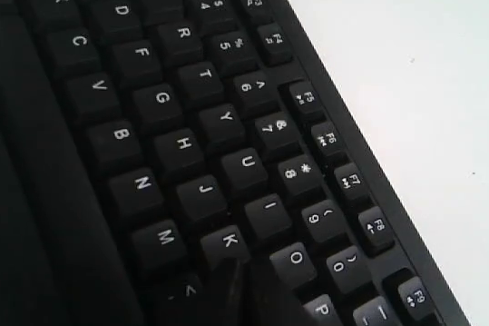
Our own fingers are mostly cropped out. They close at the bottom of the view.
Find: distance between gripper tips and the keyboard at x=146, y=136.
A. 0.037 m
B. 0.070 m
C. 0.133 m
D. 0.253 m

B. 0.070 m

